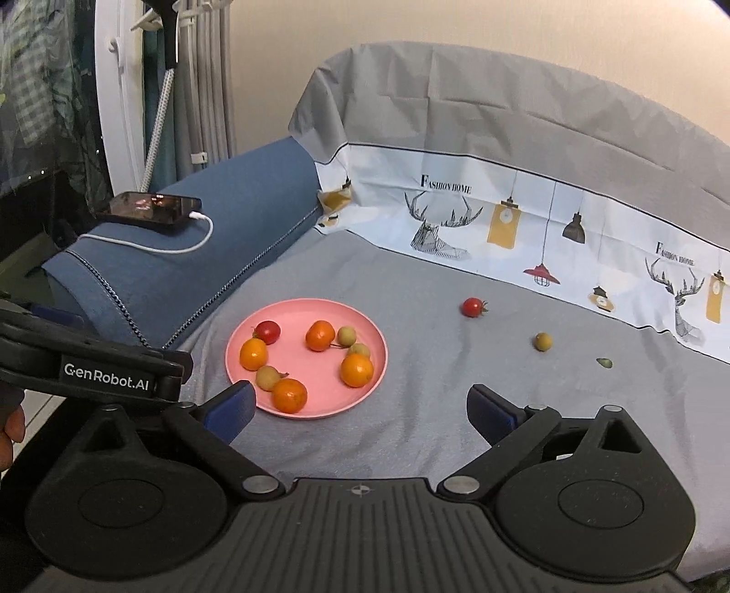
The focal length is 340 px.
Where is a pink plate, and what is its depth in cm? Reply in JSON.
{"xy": [297, 315], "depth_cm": 47.9}
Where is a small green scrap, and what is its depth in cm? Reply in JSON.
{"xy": [605, 363], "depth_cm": 43.9}
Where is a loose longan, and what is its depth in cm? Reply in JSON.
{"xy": [542, 341], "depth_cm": 45.8}
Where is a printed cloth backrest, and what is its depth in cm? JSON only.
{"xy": [525, 219], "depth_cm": 68.4}
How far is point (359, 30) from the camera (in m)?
0.72
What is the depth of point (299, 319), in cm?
47.4
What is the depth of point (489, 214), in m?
0.70
